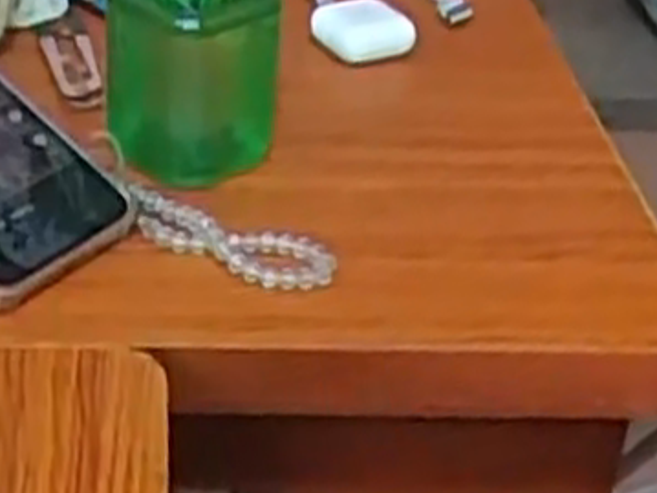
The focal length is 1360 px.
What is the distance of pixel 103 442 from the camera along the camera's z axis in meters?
0.43

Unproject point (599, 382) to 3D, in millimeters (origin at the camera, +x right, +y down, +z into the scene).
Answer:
(97, 48, 504)

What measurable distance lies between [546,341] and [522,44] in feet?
0.74

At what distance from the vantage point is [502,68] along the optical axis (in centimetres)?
65.8

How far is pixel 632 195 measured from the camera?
1.884 feet

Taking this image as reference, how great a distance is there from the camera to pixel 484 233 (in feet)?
1.80

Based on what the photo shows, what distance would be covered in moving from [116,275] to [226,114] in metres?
0.09

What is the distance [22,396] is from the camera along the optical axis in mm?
438

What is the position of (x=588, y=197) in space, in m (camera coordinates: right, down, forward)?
(0.107, -0.021, 0.575)

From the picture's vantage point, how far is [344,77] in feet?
2.14

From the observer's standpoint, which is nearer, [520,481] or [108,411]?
[108,411]

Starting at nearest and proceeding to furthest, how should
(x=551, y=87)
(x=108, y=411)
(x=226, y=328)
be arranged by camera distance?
1. (x=108, y=411)
2. (x=226, y=328)
3. (x=551, y=87)

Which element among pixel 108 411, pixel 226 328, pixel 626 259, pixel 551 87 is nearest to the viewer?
pixel 108 411

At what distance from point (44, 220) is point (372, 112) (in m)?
0.16

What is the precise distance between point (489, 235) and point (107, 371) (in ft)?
0.57

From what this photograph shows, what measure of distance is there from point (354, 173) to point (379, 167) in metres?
0.01

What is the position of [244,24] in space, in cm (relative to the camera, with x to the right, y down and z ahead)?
(-3.3, -8.6, 52.8)

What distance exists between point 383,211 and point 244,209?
5.6 centimetres

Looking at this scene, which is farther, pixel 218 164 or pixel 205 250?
pixel 218 164

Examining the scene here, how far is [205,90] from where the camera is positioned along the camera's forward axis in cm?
54.1

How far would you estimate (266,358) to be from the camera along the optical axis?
1.567 ft

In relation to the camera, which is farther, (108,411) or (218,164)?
(218,164)

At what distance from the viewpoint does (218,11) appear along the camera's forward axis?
51.2cm
